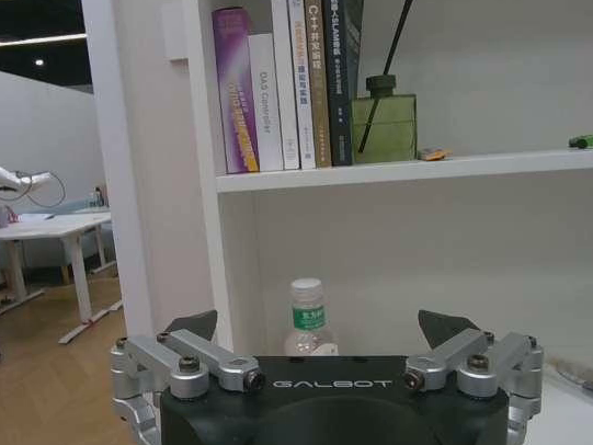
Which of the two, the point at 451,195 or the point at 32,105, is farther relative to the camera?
the point at 32,105

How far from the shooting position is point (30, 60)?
209.60 inches

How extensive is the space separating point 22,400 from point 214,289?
7.306 feet

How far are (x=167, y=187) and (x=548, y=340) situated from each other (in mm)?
721

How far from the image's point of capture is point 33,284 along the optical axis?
13.547 ft

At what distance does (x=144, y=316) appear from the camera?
2.608ft

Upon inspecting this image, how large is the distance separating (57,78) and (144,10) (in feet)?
18.468

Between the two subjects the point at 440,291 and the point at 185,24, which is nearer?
the point at 185,24

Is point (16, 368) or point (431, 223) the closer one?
point (431, 223)

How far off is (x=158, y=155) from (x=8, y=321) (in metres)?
3.304

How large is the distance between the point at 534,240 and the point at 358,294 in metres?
0.310

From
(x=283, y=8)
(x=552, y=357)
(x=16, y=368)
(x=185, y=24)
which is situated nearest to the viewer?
(x=185, y=24)

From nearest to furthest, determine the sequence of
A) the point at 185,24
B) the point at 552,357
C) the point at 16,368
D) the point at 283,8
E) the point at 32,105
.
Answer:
the point at 185,24
the point at 283,8
the point at 552,357
the point at 16,368
the point at 32,105

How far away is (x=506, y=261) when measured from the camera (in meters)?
0.734

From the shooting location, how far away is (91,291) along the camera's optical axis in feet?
12.605

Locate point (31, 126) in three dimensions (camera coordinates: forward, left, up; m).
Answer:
(4.203, 2.609, 0.944)

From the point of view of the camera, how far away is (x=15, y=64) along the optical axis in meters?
5.292

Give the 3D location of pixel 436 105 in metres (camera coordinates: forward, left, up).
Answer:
(0.701, -0.229, 0.191)

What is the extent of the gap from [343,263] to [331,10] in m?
0.408

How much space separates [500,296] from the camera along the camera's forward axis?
2.445 feet

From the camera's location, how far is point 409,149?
1.934ft

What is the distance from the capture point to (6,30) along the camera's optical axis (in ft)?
17.365

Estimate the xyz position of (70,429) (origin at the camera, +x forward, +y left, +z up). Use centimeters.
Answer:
(189.2, 99.6, -91.2)
